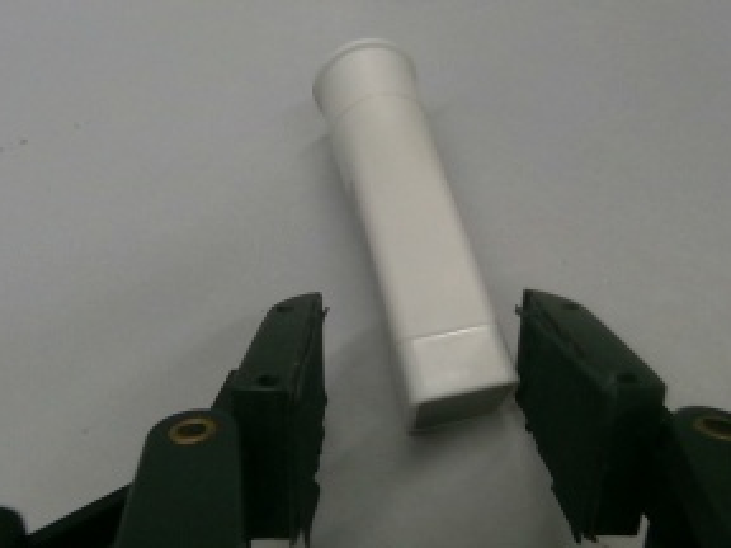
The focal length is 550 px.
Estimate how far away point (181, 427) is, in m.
0.07
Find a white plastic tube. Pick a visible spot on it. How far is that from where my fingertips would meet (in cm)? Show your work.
Where the fingertips would meet: at (412, 341), depth ≈ 11.4 cm
White plastic tube: at (453, 358), depth ≈ 9.7 cm
Ahead = object depth − fingertip depth = 9.7 − 11.4 = -1.7 cm
Right of the fingertips ≈ 0.6 cm
Down from the fingertips ≈ 0.2 cm
Straight-line distance = √(ahead² + right² + down²) = √((-1.7)² + 0.6² + 0.2²) = 1.8 cm
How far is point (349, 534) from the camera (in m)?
0.10
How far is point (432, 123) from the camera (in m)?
0.15
